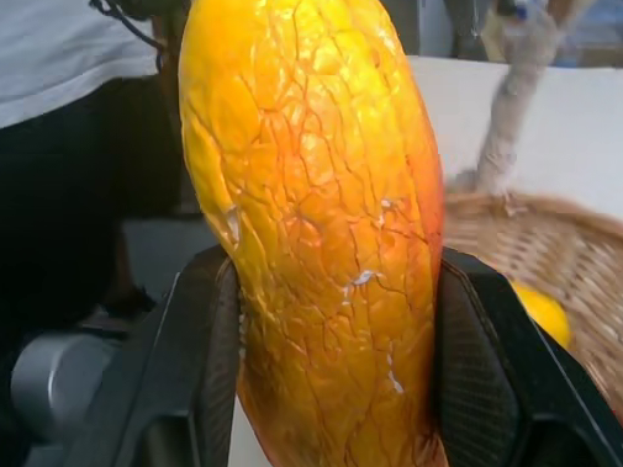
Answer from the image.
Input: The spot at pixel (x=458, y=450) — depth?
Output: approx. 7.1 centimetres
Input: The spot at pixel (x=38, y=435) — depth?
Output: approx. 38.0 centimetres
Input: The spot at pixel (x=420, y=396) — depth?
Output: approx. 7.7 centimetres
Input: The spot at pixel (x=363, y=217) — depth?
Output: approx. 6.8 centimetres
Input: The spot at pixel (x=313, y=438) — depth?
Output: approx. 7.8 centimetres
Input: The spot at pixel (x=458, y=357) — depth?
Output: approx. 7.0 centimetres
Input: Tell me the distance between the camera and the spot at pixel (x=199, y=43).
Output: approx. 7.2 centimetres
Input: Measure the spot at pixel (x=420, y=396) to the spot at pixel (x=38, y=435), straight line.
Output: approx. 40.6 centimetres
